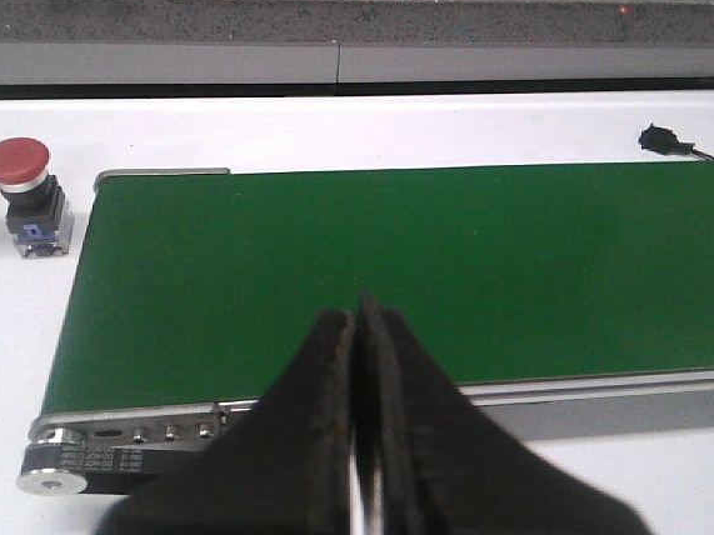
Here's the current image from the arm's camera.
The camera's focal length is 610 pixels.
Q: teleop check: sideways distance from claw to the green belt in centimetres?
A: 4.6 cm to the right
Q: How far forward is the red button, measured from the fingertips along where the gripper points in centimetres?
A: 25.5 cm
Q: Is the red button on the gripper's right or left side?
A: left
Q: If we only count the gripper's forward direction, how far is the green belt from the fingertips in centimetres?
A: 21.8 cm
